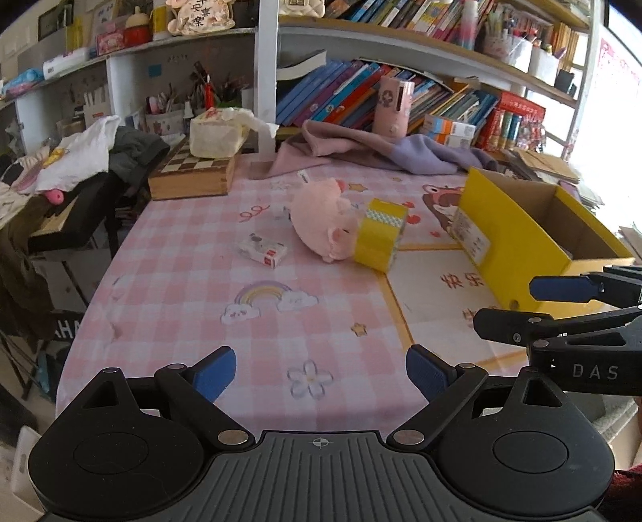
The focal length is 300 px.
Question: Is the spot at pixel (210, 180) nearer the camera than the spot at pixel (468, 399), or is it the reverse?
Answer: The spot at pixel (468, 399).

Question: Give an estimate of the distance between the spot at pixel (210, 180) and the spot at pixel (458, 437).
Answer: ~51.1 cm.

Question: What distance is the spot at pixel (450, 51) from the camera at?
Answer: ~54.0 cm.

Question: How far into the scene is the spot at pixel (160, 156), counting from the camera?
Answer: ~58.1 cm.

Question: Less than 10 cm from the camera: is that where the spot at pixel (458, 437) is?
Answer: Yes.

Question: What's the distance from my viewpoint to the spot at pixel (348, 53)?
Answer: ~70.1 cm.

